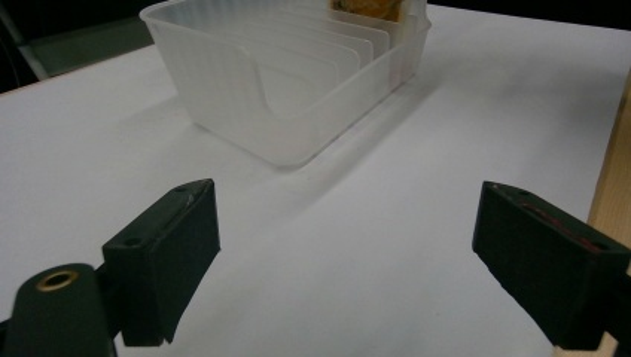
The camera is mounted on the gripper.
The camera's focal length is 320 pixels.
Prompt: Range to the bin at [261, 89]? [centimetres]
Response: 19.8 centimetres.

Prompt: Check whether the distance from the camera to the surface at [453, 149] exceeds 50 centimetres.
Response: nope

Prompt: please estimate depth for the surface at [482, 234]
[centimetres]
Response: Estimated at 9.4 centimetres.

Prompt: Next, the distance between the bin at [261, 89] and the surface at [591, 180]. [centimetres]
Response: ~24.0 centimetres

